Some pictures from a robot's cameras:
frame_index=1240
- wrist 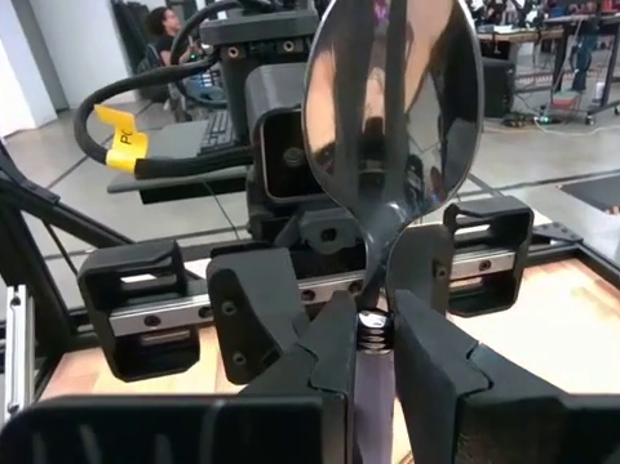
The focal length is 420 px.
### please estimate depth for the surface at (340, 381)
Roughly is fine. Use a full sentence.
The picture puts the surface at (340, 381) at a depth of 6cm.

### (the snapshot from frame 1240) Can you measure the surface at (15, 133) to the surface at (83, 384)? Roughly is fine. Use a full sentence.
Going straight from the surface at (15, 133) to the surface at (83, 384) covers 617cm.

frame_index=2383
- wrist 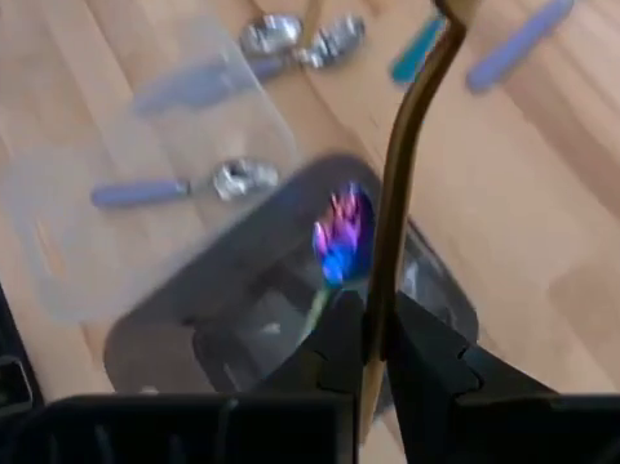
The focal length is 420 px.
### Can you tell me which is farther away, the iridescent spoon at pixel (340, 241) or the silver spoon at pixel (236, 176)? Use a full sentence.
Of the pair the iridescent spoon at pixel (340, 241) and the silver spoon at pixel (236, 176), the one farther out is the silver spoon.

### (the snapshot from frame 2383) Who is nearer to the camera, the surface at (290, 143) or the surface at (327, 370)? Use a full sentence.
Of the surface at (290, 143) and the surface at (327, 370), nearest the camera position is the surface at (327, 370).

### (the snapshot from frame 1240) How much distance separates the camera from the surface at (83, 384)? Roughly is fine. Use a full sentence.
The distance from the camera to the surface at (83, 384) is 49cm.

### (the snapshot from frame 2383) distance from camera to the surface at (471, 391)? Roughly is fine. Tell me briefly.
The camera is separated from the surface at (471, 391) by 6cm.

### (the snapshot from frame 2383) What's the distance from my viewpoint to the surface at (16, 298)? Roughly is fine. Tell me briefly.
Measured from the camera, the surface at (16, 298) is 38cm away.

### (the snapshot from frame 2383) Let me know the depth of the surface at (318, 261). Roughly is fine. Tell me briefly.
From the lens, the surface at (318, 261) is about 31cm away.

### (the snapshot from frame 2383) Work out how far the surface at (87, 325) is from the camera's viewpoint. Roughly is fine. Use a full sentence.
The camera sees the surface at (87, 325) at a depth of 36cm.

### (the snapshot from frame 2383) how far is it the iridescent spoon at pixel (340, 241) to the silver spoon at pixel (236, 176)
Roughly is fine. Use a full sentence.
The actual distance between the iridescent spoon at pixel (340, 241) and the silver spoon at pixel (236, 176) is close to 12cm.

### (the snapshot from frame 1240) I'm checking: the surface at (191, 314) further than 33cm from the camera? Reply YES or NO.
NO

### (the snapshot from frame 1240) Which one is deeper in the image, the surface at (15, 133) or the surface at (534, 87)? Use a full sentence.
Out of the surface at (534, 87) and the surface at (15, 133), the one further from the camera is the surface at (15, 133).

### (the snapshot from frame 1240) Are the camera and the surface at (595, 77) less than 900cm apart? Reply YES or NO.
YES

